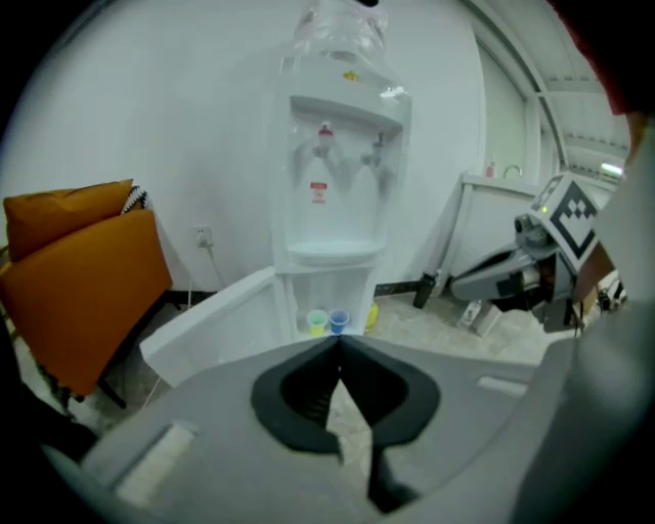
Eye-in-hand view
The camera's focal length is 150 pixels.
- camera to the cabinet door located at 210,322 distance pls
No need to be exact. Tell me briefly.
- From the lens, the cabinet door located at 210,322 is about 9 inches away.
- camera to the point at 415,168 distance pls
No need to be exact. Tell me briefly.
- From the lens, the point at 415,168 is about 26 inches away.
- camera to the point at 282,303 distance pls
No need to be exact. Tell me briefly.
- From the lens, the point at 282,303 is about 16 inches away.
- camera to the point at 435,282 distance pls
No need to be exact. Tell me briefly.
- From the lens, the point at 435,282 is about 31 inches away.
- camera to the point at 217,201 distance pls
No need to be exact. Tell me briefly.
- From the lens, the point at 217,201 is about 22 inches away.
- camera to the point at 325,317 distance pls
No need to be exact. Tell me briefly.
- From the lens, the point at 325,317 is about 23 inches away.
